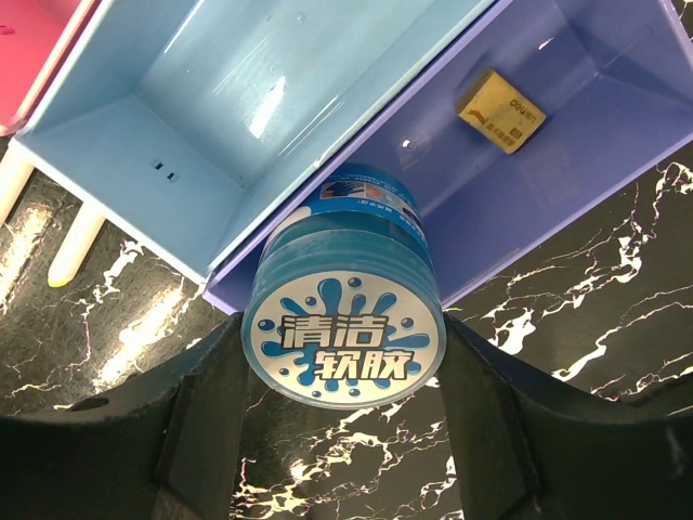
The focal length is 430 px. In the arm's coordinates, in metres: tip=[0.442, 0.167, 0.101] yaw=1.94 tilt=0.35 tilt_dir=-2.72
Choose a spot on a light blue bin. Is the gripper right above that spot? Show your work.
Light blue bin: pixel (188, 113)
Going straight down, the gripper lands at: (345, 319)
Gap right in the picture ≈ -0.074 m
Gap up in the picture ≈ 0.055 m
Picture right, in the arm's axes = (cos(yaw), sin(yaw)) = (cos(1.94), sin(1.94)) = (-0.361, 0.933)
Picture up, in the arm's axes = (-sin(yaw), cos(yaw)) = (-0.933, -0.361)
Move = gap right × picture right + gap up × picture up = -0.074 × (-0.361, 0.933) + 0.055 × (-0.933, -0.361) = (-0.025, -0.089) m
Goal = tip + move = (0.442, 0.167) + (-0.025, -0.089) = (0.417, 0.078) m
Length of the move = √((-0.025)² + (-0.089)²) = 0.092 m
Lined up (within 0.02 m)? 0.092 ≥ 0.02, so no
